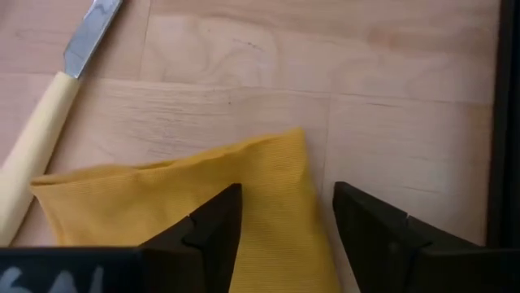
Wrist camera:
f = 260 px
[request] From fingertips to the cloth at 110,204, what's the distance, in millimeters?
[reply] 72 mm.
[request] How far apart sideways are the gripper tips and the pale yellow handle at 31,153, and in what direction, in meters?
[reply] Left 0.11 m.
